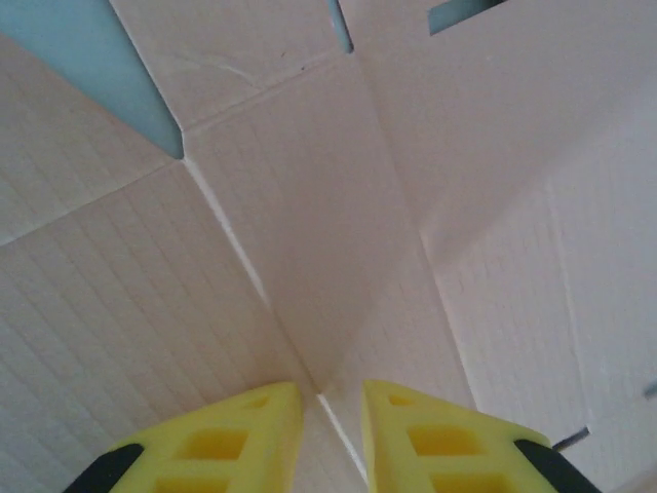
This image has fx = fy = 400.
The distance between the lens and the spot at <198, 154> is 7.2 cm.
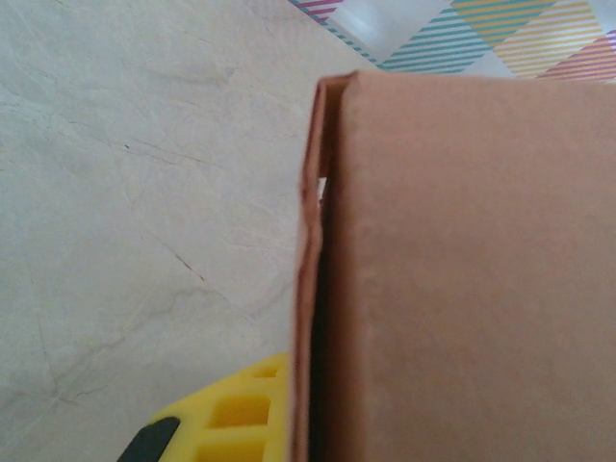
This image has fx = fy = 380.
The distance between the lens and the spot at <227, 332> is 17.5 cm.
